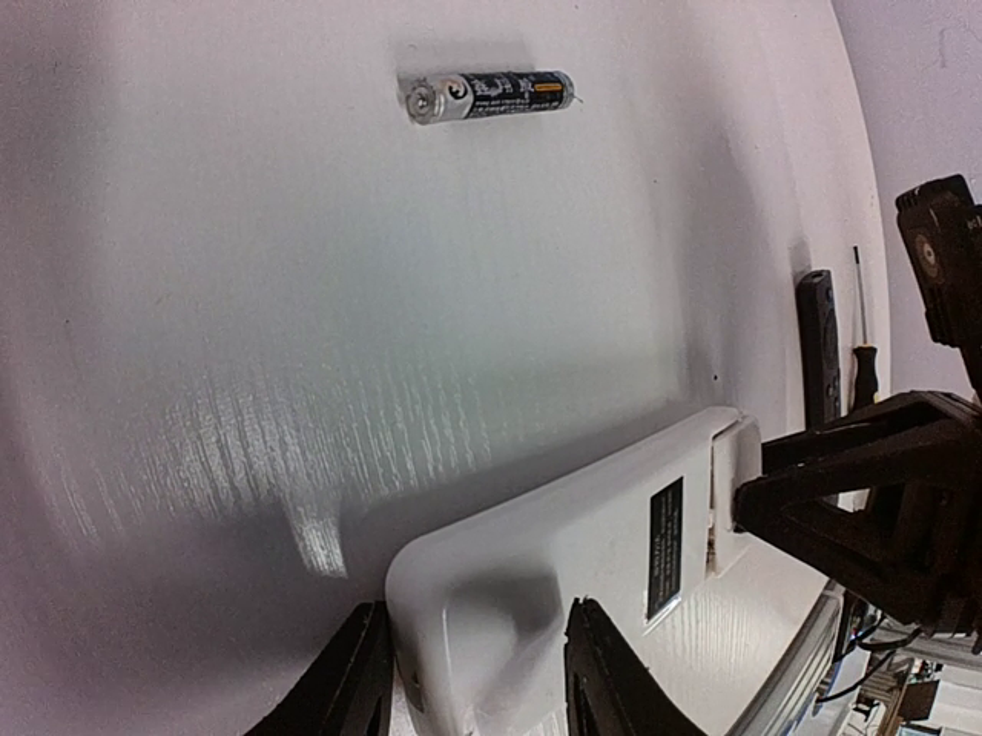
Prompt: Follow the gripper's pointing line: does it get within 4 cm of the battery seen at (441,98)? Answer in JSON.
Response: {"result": false}

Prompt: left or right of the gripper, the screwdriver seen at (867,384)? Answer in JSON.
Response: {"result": "right"}

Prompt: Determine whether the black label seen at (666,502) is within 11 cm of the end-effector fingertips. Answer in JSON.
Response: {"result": true}

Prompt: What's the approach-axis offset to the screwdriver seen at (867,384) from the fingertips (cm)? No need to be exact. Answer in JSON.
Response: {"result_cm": 21}

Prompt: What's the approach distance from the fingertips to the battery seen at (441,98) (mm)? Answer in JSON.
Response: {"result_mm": 42}

